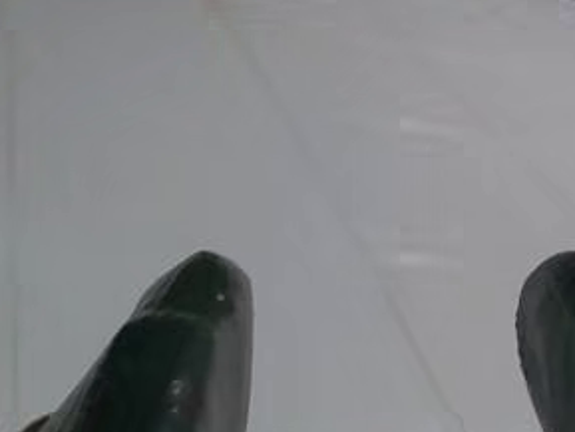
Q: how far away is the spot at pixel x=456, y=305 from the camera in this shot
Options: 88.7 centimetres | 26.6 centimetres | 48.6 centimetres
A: 26.6 centimetres
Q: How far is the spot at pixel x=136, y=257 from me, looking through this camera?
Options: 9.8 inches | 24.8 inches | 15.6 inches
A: 9.8 inches
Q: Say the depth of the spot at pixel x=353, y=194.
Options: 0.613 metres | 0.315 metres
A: 0.315 metres
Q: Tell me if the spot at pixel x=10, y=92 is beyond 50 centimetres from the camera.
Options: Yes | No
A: No
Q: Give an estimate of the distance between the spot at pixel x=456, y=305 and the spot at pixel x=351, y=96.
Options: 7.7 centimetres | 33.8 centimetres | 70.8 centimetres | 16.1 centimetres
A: 16.1 centimetres
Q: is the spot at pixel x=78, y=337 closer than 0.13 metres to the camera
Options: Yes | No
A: No
